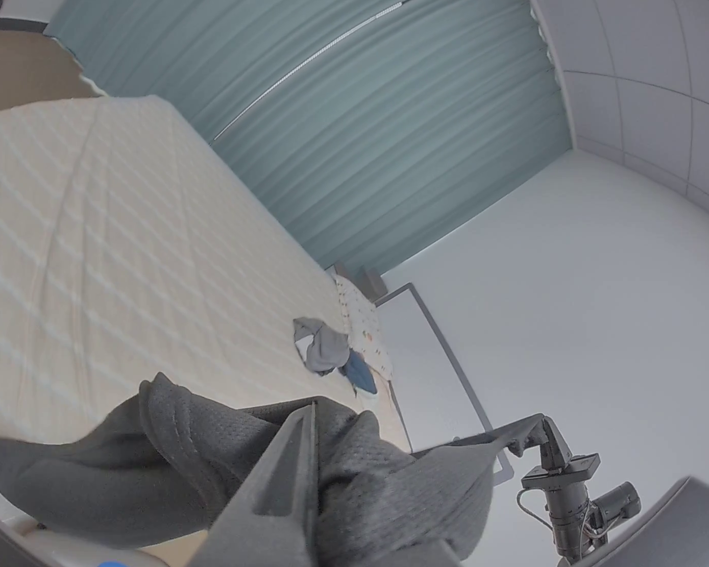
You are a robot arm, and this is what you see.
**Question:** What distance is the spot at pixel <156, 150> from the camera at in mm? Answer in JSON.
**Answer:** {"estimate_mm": 717}

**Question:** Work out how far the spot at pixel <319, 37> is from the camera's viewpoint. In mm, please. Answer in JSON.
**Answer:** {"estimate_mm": 1185}

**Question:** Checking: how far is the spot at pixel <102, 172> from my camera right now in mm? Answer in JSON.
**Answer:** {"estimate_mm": 453}

